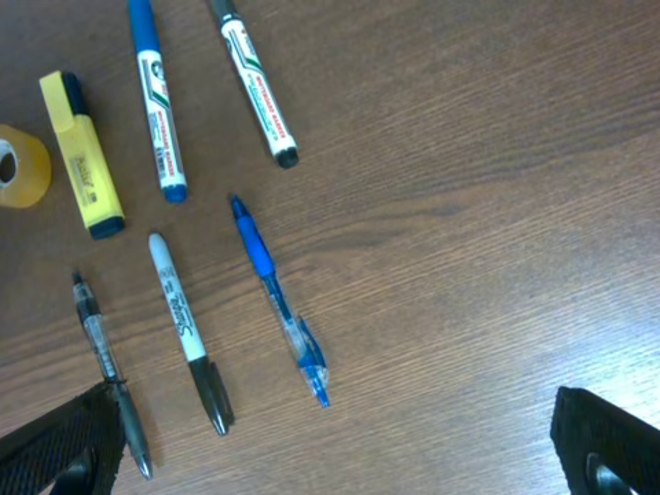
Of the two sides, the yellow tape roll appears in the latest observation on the left.
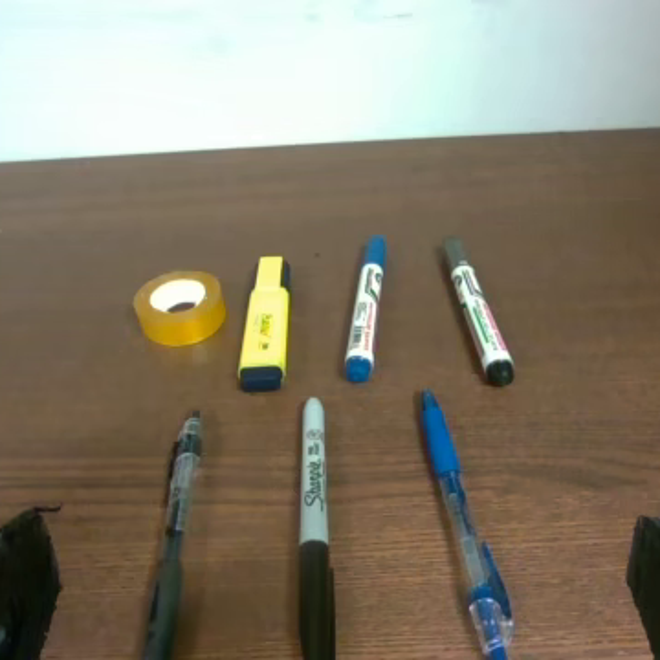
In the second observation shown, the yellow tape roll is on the left.
